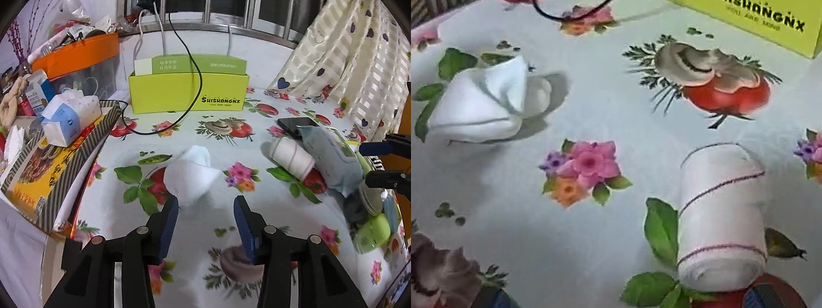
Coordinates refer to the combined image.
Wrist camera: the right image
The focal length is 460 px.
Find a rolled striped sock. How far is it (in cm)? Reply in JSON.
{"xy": [721, 219], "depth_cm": 21.5}
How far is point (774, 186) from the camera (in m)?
0.277
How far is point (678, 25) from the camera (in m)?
0.388
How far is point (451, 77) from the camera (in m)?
0.362
